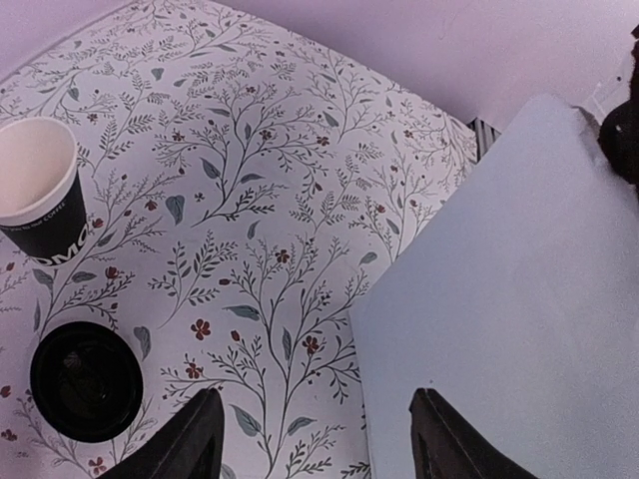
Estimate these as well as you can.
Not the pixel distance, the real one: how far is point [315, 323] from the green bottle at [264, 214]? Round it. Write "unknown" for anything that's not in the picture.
unknown
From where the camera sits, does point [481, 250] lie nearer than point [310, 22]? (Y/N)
Y.
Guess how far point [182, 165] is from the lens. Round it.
34 centimeters.
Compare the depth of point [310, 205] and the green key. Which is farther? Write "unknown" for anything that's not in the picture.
unknown
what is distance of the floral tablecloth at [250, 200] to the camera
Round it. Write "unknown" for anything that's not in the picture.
34 centimeters.
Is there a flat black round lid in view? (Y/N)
Y.
